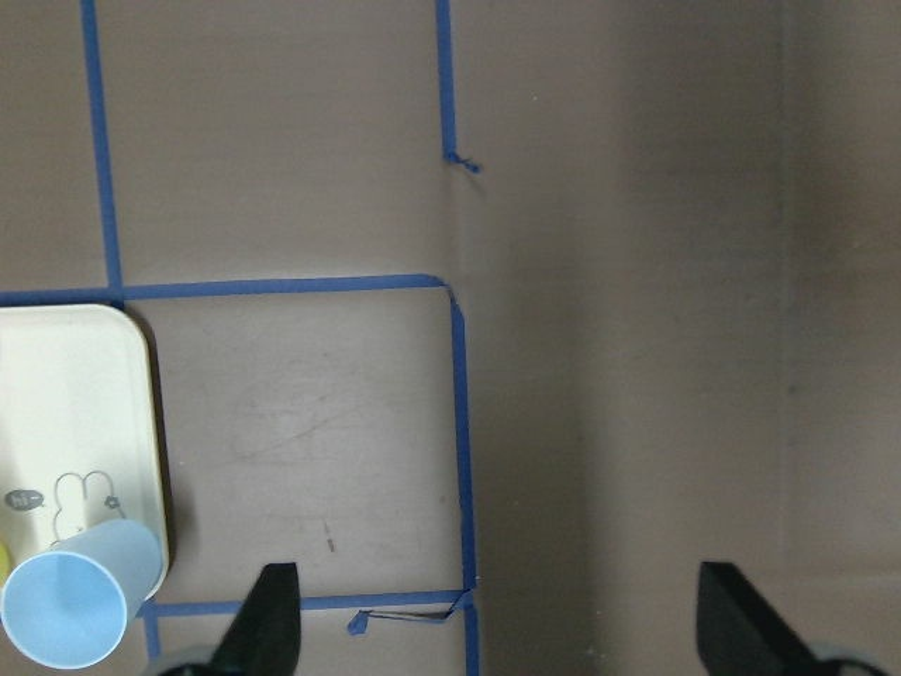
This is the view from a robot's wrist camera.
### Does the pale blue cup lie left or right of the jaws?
Confirmed: left.

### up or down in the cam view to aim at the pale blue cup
Down, as the camera sees it.

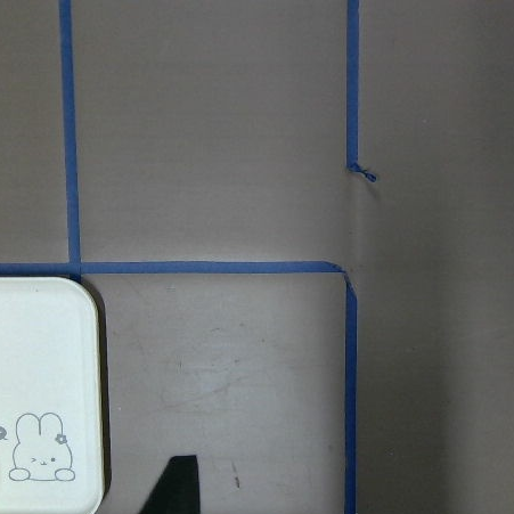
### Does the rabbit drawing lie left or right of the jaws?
Confirmed: left.

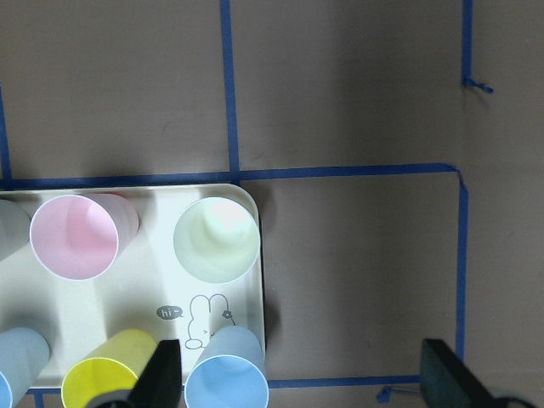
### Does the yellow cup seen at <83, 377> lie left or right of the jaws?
Confirmed: left.

